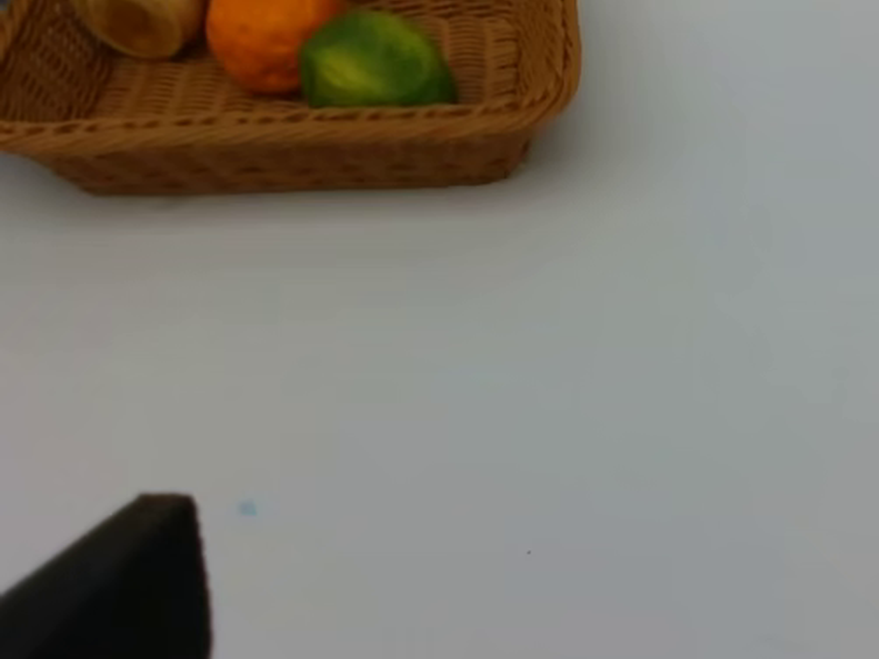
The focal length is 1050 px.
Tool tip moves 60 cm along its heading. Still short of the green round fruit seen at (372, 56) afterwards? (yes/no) No
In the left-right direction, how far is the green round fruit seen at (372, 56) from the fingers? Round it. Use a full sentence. The left-right offset of the green round fruit seen at (372, 56) with respect to the end effector is 9 cm to the left.
